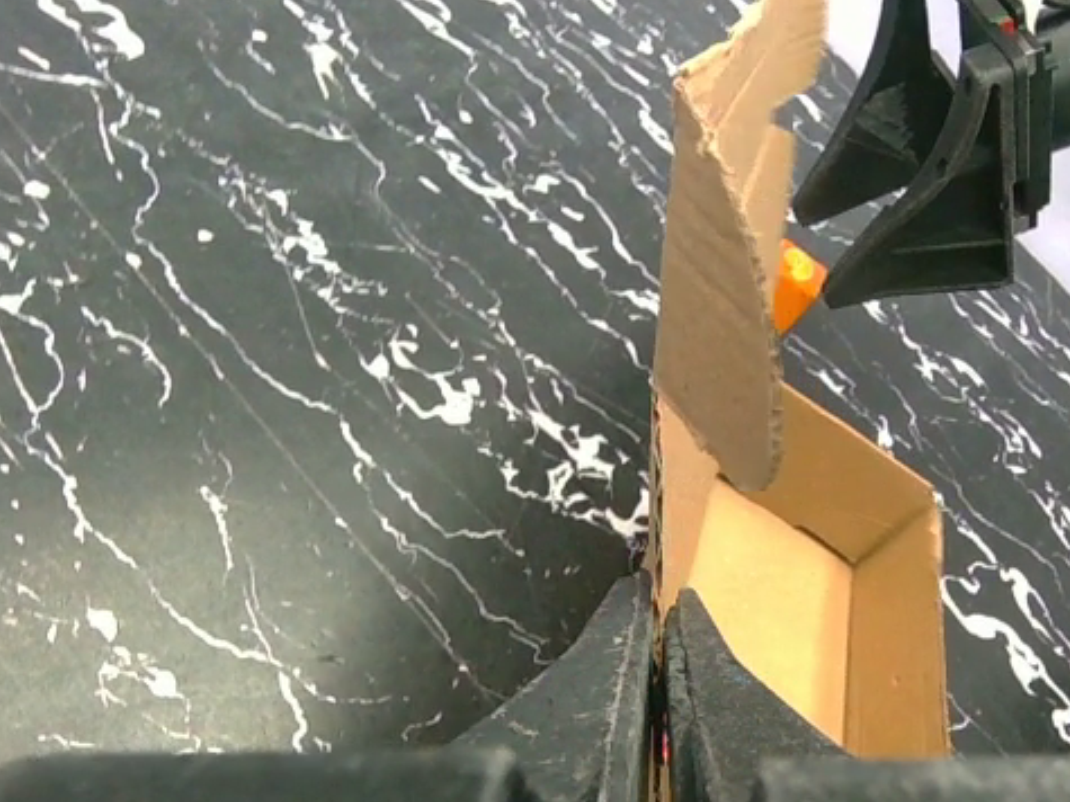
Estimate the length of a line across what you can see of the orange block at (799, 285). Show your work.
Actual size ≈ 3.5 cm
Endpoints: (794, 325), (805, 253)
Size in pixels = √((805 - 794)² + (325 - 253)²) = 73 px
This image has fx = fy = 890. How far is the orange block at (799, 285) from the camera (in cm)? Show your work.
Distance from the camera = focal length · actual size / size in pixels = 890 · 3.5 / 73 = 42.7 cm
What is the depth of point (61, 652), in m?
0.217
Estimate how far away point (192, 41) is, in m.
0.350
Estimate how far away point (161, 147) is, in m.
0.314
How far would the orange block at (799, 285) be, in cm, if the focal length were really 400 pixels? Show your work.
Distance from the camera = focal length · actual size / size in pixels = 400 · 3.5 / 73 = 19.2 cm
